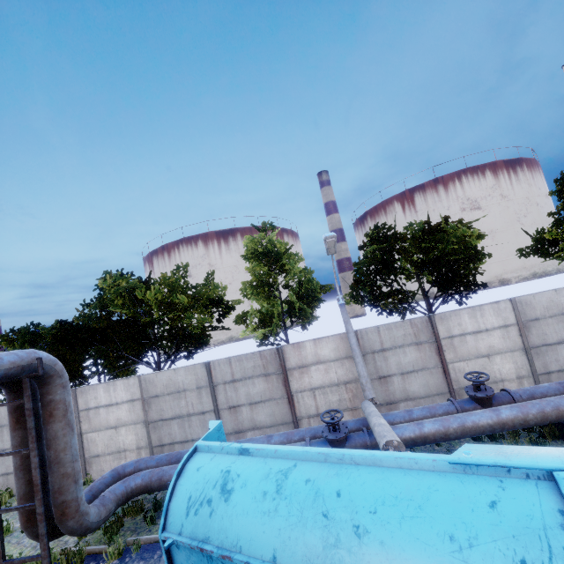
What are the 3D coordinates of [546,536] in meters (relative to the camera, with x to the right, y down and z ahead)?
(2.38, 2.28, 2.53)

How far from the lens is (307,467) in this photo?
4.15 metres

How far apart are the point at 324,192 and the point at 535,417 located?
232ft

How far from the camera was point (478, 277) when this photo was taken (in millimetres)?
69625

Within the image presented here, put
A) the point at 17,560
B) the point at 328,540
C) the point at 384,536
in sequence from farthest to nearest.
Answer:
the point at 17,560, the point at 328,540, the point at 384,536

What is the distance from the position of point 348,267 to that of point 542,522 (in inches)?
2705

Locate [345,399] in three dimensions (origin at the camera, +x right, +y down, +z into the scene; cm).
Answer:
(236, 441, 1056)

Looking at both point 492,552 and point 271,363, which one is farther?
point 271,363

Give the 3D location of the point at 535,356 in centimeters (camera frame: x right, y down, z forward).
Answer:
(905, 266, 1008)

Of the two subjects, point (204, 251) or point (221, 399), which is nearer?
point (221, 399)

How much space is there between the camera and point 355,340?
1024cm

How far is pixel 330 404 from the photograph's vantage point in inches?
417

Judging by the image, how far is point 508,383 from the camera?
10.1 metres

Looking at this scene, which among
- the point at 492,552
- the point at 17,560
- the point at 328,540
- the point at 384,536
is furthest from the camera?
the point at 17,560

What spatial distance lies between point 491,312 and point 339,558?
33.5 feet

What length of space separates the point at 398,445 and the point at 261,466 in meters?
3.45

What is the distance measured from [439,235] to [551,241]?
701cm

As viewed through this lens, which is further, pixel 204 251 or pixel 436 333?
pixel 204 251

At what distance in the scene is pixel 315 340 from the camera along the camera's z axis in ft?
35.6

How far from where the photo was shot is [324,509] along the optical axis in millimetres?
3512

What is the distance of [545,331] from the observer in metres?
10.1

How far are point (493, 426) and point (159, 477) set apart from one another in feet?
29.9

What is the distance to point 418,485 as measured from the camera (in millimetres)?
3330
